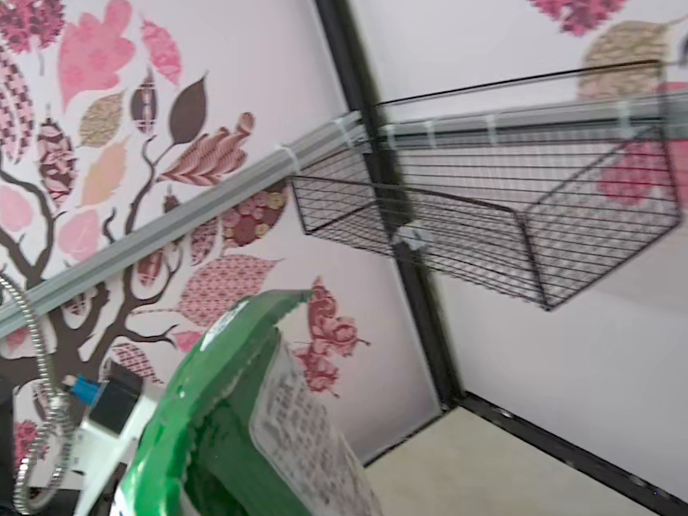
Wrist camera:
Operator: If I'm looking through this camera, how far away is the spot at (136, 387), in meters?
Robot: About 0.318 m.
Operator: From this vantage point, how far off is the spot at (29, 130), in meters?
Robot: About 0.589 m.
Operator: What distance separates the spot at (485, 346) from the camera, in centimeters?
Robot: About 90.0 cm.
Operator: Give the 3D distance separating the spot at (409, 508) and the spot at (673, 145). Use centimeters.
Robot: About 48.5 cm.
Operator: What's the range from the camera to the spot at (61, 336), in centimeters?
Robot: About 65.1 cm.
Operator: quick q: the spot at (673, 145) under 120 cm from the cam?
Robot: Yes.
